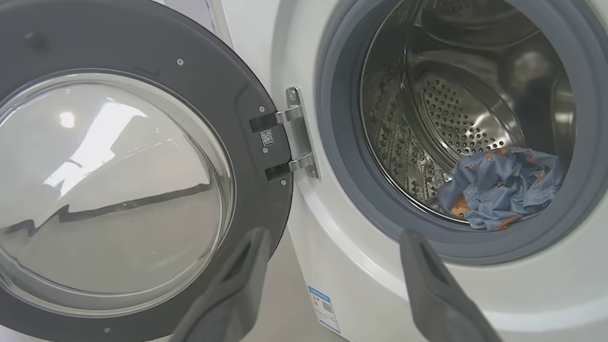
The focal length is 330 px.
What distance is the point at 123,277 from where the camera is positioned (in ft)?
1.46

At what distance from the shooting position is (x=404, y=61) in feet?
2.37

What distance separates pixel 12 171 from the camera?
1.220ft

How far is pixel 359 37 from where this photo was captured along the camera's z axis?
0.41 meters

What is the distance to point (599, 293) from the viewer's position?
0.898ft

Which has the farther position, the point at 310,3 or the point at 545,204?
the point at 310,3

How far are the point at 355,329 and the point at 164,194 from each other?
425mm

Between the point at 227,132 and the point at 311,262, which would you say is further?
the point at 311,262

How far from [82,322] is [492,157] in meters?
0.58

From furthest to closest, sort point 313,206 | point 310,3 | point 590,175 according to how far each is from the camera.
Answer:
point 313,206
point 310,3
point 590,175

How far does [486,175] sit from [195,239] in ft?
1.31

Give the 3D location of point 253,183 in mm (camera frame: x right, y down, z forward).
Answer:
(-73, 19, 482)

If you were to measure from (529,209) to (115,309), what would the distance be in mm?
559

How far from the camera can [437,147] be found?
0.76 metres

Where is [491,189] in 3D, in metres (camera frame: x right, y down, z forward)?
(0.248, 0.024, 0.423)

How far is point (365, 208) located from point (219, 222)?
21.0cm

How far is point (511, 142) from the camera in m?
0.62

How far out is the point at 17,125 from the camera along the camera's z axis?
37.0 centimetres

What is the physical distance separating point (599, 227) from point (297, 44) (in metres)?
0.39

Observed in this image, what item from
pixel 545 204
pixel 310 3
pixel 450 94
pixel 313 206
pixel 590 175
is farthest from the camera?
pixel 450 94

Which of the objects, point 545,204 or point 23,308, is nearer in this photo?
point 545,204

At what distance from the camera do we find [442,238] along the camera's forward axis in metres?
0.41

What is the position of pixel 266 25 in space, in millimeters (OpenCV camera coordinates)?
(-48, -186, 453)
